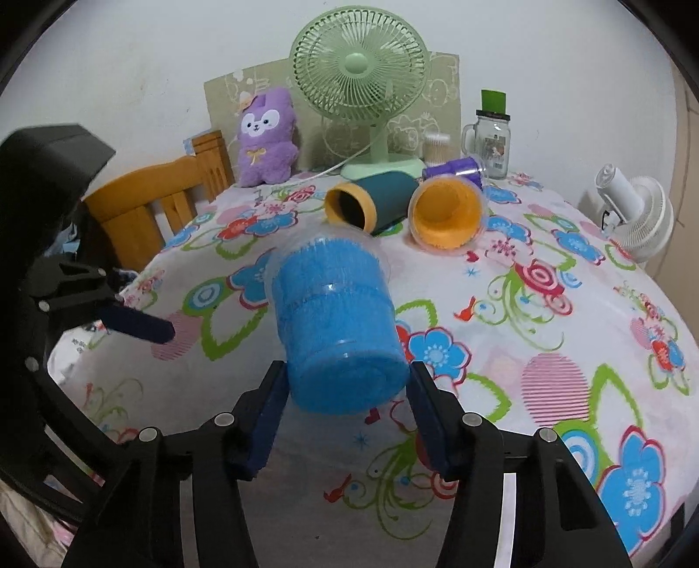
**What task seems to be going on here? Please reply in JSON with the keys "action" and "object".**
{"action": "picking up or holding", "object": "blue cup"}

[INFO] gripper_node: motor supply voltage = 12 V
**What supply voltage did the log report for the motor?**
The log reported a motor supply voltage of 12 V.

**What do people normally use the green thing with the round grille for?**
It is a fan, used to blow air and keep people cool.

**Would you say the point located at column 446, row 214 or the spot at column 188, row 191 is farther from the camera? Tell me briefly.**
The spot at column 188, row 191 is further.

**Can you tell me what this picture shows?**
A black gripper is at a blue cup above a table with a flowery cloth, with more cups, a plush toy, fans and a glass jar further back.

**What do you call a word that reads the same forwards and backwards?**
A palindrome

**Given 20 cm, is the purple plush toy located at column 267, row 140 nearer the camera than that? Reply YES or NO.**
NO

